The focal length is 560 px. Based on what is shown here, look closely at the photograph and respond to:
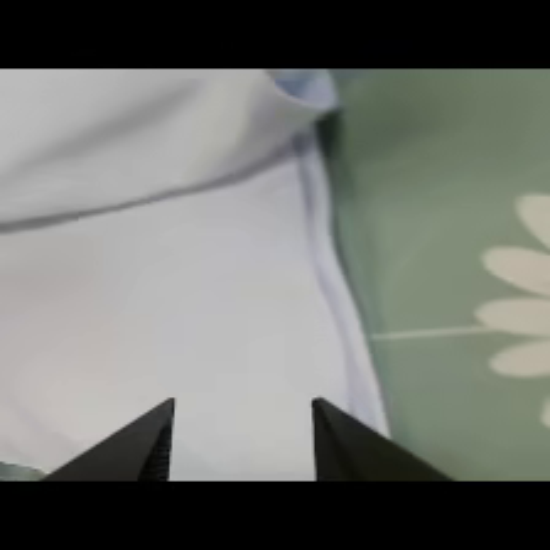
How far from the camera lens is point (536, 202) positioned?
17.2 cm

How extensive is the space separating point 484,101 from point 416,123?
0.068ft

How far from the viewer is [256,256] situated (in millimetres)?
242

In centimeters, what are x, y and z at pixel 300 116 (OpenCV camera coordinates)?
(2.2, -6.7, 19.8)

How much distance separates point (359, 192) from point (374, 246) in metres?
0.021

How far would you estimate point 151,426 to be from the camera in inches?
6.56

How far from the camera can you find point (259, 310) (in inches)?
10.12

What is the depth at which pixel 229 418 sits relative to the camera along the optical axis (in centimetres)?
31.0

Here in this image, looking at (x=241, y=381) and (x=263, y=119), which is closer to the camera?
(x=263, y=119)

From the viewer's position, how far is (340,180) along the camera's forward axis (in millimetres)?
203

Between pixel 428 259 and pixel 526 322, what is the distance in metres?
0.039

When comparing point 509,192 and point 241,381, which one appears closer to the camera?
point 509,192

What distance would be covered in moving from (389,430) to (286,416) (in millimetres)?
54

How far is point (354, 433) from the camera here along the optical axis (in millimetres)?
161

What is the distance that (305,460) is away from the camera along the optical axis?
0.293m

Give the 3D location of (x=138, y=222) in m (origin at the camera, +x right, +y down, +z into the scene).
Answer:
(-0.048, -0.040, 0.271)

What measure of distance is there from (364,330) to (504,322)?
0.053 meters

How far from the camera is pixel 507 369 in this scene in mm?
205

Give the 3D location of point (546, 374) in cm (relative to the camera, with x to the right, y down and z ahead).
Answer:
(10.8, 2.4, 19.9)

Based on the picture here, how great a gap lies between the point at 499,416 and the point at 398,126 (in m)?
0.117

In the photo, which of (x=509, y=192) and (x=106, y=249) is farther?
(x=106, y=249)
